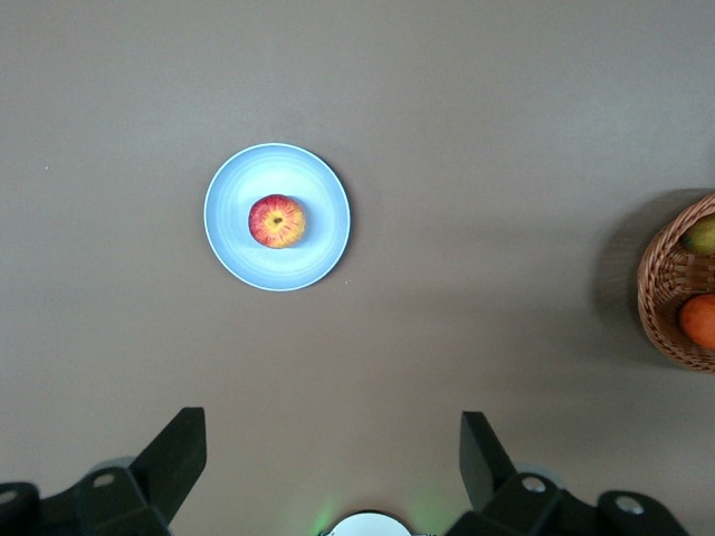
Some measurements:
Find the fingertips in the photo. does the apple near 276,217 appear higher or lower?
higher
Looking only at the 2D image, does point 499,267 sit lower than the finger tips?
no
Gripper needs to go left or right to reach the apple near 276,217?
left
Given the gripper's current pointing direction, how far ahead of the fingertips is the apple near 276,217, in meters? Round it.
0.38
